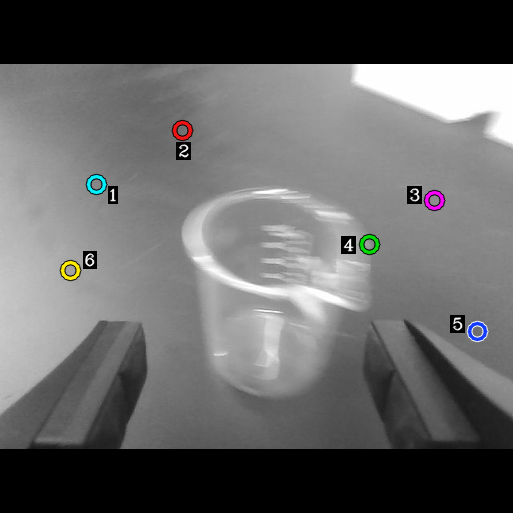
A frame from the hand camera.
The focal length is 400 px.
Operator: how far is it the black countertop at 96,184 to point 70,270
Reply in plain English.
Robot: Between the black countertop at 96,184 and point 70,270, the distance is 86 mm.
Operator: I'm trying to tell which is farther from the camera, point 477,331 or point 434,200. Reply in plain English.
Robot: Of point 477,331 and point 434,200, the one farther from the camera is point 434,200.
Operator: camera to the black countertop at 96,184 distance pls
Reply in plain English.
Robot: In this image, the depth of the black countertop at 96,184 is roughly 292 mm.
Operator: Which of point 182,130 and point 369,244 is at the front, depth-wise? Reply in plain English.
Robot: Comparing point 182,130 and point 369,244, the smaller distance from the camera belongs to point 369,244.
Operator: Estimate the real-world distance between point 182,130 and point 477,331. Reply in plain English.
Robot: distance from point 182,130 to point 477,331 is roughly 278 mm
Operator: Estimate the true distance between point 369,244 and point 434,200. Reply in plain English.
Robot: Point 369,244 and point 434,200 sit about 86 mm from each other.
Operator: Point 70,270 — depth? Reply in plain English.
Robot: From where the picture was taken, point 70,270 is about 230 mm away.
